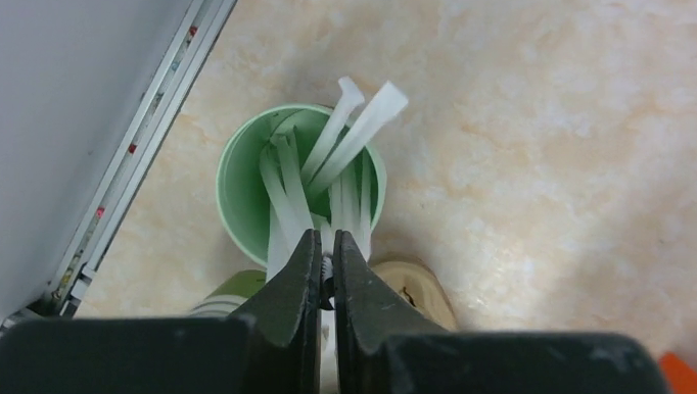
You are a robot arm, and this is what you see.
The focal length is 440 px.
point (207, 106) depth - 41.6cm.
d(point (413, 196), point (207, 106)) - 21.5cm.
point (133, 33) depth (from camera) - 37.7cm.
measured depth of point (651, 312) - 44.0cm.
